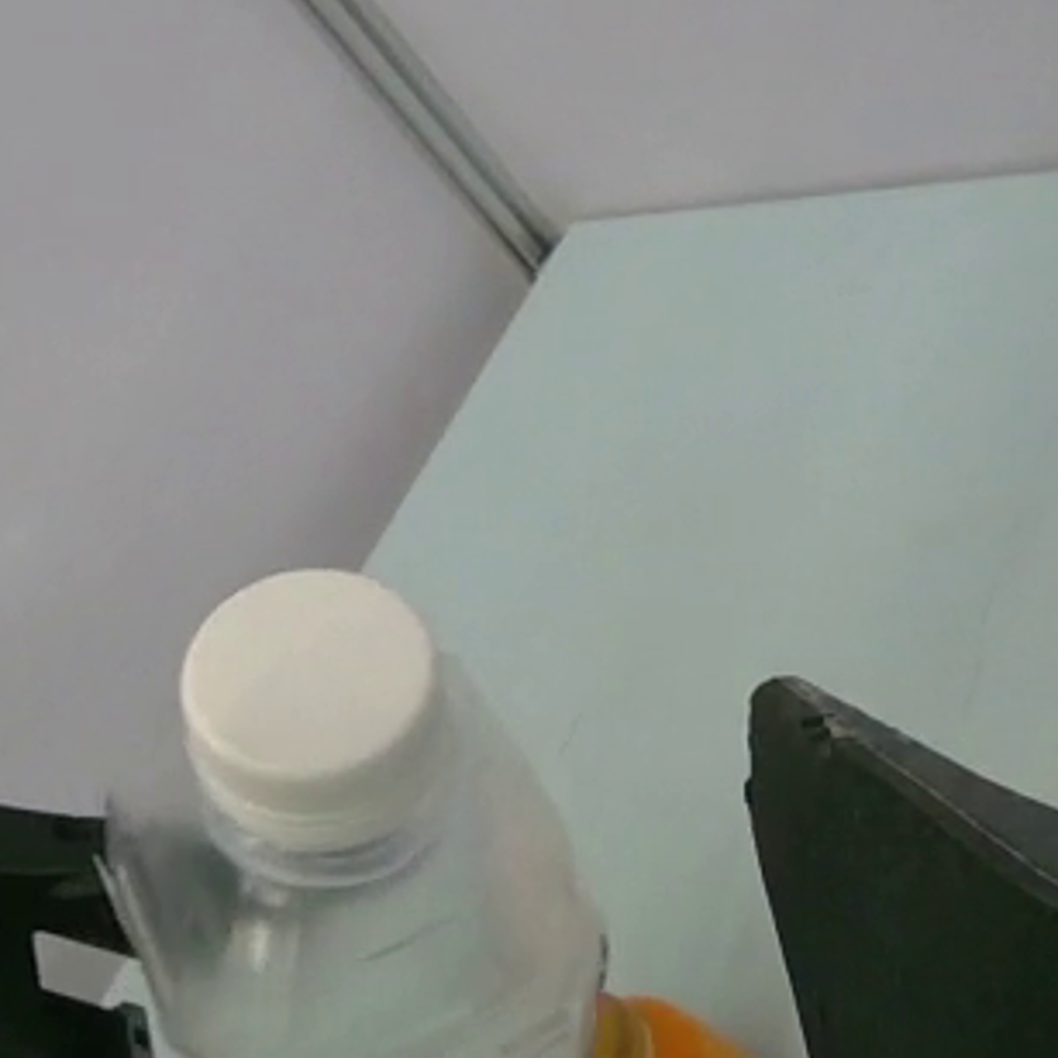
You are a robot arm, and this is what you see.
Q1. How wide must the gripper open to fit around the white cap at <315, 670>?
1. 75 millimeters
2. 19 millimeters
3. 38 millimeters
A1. 3

